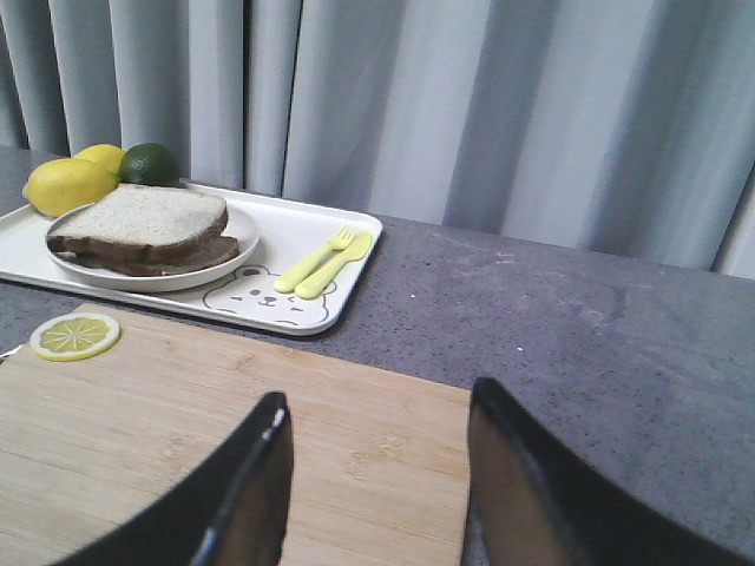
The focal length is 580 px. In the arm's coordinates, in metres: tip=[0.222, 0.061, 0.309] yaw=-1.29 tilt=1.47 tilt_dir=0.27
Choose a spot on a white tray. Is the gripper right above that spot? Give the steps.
White tray: at (242, 297)
Spot straight below the gripper: below the image
Gap right in the image ≈ -0.115 m
Gap up in the image ≈ 0.379 m
Image right, in the arm's axes = (cos(yaw), sin(yaw)) = (cos(-1.29), sin(-1.29)) = (0.277, -0.961)
Image up, in the arm's axes = (-sin(yaw), cos(yaw)) = (0.961, 0.277)
Move = gap right × image right + gap up × image up = -0.115 × (0.277, -0.961) + 0.379 × (0.961, 0.277) = (0.332, 0.215) m
Goal = tip + move = (0.222, 0.061) + (0.332, 0.215) = (0.554, 0.276) m
Distance to move = √(0.332² + 0.215²) = 0.396 m
Lined up (within 0.02 m)? 0.396 ≥ 0.02, so no
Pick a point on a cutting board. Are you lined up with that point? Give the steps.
Cutting board: at (103, 430)
Spot straight below the gripper: below the image
Gap right in the image ≈ -0.160 m
Gap up in the image ≈ 0.188 m
Image right, in the arm's axes = (cos(yaw), sin(yaw)) = (cos(-1.29), sin(-1.29)) = (0.277, -0.961)
Image up, in the arm's axes = (-sin(yaw), cos(yaw)) = (0.961, 0.277)
Move = gap right × image right + gap up × image up = -0.160 × (0.277, -0.961) + 0.188 × (0.961, 0.277) = (0.136, 0.206) m
Goal = tip + move = (0.222, 0.061) + (0.136, 0.206) = (0.358, 0.267) m
Distance to move = √(0.136² + 0.206²) = 0.247 m
Lined up (within 0.02 m)? 0.247 ≥ 0.02, so no
